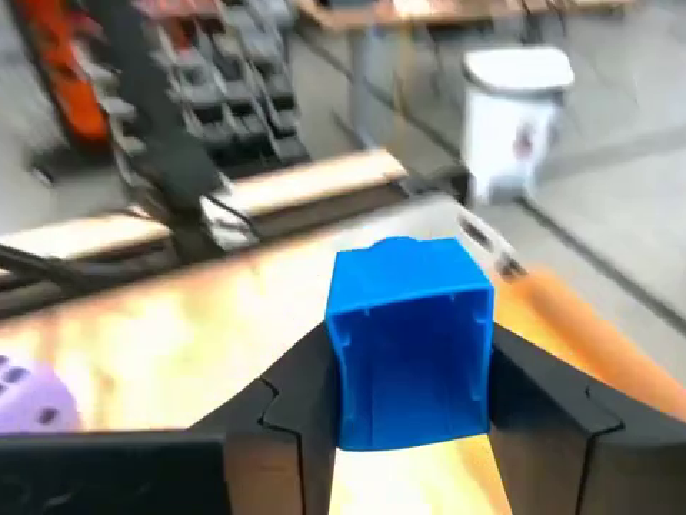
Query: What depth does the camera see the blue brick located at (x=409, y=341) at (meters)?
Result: approximately 0.085 m
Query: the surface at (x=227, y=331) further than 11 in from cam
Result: yes
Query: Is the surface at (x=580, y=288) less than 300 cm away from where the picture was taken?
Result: yes
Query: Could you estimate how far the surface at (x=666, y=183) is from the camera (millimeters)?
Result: approximately 2327 mm
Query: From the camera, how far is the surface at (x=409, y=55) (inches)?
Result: approximately 137.5 in
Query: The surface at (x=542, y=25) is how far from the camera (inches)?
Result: approximately 108.6 in
